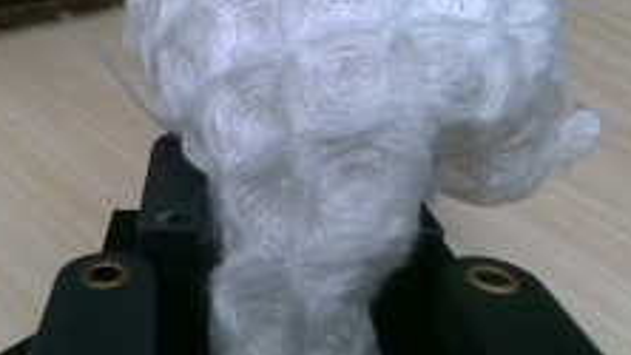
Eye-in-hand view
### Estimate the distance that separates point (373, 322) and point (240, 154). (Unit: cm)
2.8 cm

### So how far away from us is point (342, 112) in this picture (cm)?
7.0 cm

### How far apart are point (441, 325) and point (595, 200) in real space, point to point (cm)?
13.7 cm

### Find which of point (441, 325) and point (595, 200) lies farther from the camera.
Point (595, 200)

